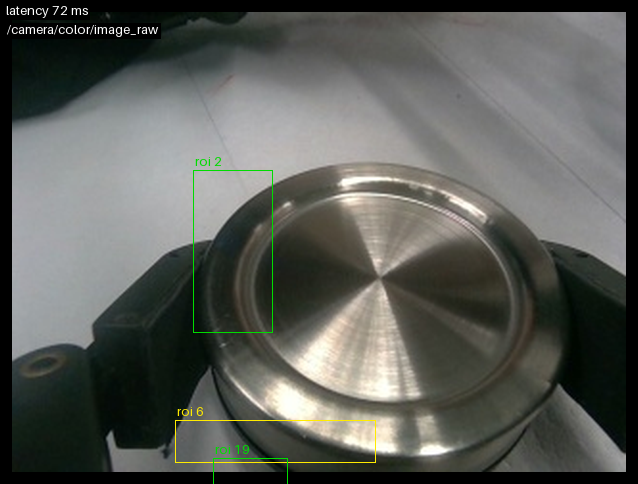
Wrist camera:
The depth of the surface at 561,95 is 14.1 centimeters.
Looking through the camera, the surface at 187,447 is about 9.7 centimeters away.
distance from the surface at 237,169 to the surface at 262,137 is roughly 1.6 centimeters
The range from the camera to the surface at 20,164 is 15.5 centimeters.
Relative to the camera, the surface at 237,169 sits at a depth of 14.0 centimeters.
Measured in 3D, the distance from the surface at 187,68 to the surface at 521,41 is 13.4 centimeters.
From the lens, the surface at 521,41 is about 15.9 centimeters away.
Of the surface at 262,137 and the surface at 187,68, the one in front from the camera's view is the surface at 262,137.
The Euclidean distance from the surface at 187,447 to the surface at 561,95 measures 15.8 centimeters.
